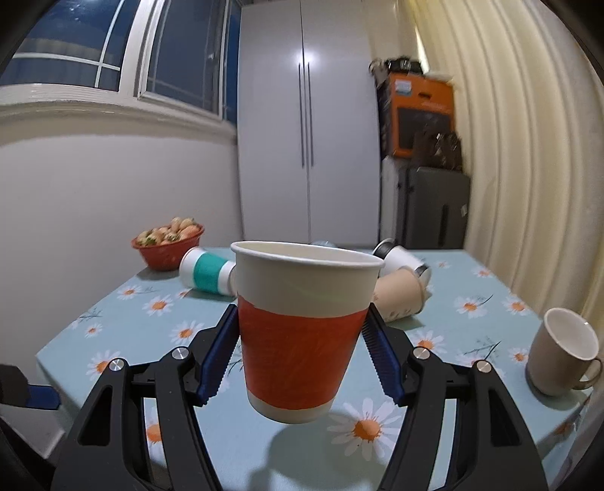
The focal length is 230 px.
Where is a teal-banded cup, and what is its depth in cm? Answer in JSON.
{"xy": [206, 271], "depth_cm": 34.7}
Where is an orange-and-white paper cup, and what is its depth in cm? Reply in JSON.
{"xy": [302, 300], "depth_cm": 8.2}
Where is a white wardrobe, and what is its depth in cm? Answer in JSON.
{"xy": [307, 113], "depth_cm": 140.6}
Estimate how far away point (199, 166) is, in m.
1.146
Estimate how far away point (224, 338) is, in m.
0.092
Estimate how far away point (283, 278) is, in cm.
8.1
